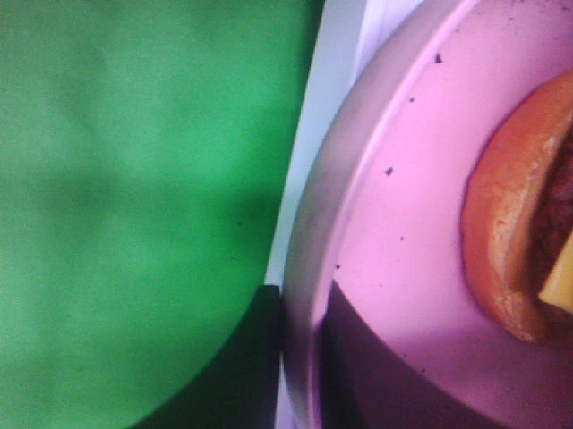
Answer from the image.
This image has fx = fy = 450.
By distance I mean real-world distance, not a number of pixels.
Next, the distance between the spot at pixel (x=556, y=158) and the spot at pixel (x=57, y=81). around 16.0 centimeters
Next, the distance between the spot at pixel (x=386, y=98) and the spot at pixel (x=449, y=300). around 8.3 centimeters
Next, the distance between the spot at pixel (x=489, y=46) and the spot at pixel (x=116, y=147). around 12.9 centimeters
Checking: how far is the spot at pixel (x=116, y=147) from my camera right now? around 17.0 centimeters
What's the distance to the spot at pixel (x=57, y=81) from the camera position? around 15.6 centimeters
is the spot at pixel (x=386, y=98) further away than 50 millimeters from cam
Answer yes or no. yes
